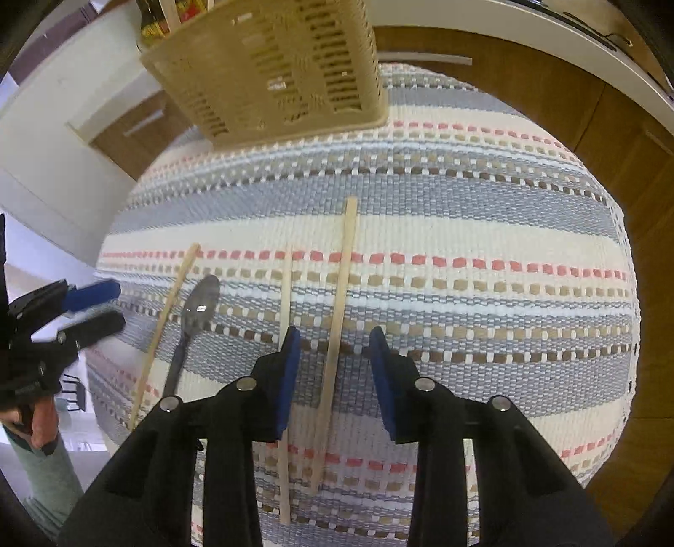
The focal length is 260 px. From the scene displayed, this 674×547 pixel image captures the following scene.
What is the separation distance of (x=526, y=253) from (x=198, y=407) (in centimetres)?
19.0

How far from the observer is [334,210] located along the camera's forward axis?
177 millimetres

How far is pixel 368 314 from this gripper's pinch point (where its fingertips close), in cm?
3.0

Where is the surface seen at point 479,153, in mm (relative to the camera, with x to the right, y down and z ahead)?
(113, -95, 166)

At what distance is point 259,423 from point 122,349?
238 millimetres

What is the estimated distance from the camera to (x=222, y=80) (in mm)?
148

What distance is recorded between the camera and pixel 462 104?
186 mm

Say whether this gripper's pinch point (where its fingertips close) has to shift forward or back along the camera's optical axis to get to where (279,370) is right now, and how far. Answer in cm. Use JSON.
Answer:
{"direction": "back", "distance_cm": 4.4}

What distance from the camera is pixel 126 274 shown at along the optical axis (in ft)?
0.721

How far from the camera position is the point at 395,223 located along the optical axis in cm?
16.3

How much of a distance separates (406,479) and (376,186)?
0.634 ft

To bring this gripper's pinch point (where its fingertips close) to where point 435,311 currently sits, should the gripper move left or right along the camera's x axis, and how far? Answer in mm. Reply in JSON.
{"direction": "right", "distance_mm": 56}

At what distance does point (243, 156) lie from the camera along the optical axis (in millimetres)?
223

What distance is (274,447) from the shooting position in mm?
134

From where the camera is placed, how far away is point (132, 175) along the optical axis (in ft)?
1.630

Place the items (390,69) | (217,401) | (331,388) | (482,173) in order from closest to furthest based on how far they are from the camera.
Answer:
(217,401) → (331,388) → (482,173) → (390,69)

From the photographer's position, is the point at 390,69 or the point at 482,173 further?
the point at 390,69

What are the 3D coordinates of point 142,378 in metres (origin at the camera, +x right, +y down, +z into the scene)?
(-0.177, 0.096, 0.173)

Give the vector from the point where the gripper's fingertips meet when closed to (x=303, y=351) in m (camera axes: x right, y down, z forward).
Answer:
(-0.021, 0.011, 0.021)

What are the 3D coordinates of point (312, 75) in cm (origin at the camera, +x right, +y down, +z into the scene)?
(-1.7, -14.5, 14.9)

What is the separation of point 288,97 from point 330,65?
0.046m

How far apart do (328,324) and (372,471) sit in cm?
9.6

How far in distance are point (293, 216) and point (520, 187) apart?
17.3 centimetres

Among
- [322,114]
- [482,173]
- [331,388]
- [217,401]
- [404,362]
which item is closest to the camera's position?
[217,401]

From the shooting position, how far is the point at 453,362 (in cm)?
12.9

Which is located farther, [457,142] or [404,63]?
[404,63]

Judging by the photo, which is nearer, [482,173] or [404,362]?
[404,362]
